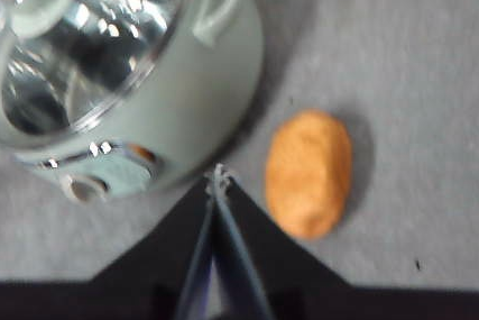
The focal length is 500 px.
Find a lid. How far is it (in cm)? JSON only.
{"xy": [81, 25], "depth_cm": 50.8}
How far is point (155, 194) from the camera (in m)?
0.476
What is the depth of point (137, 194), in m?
0.487
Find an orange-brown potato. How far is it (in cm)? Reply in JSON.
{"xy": [307, 182], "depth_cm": 34.7}
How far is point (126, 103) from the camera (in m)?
0.360
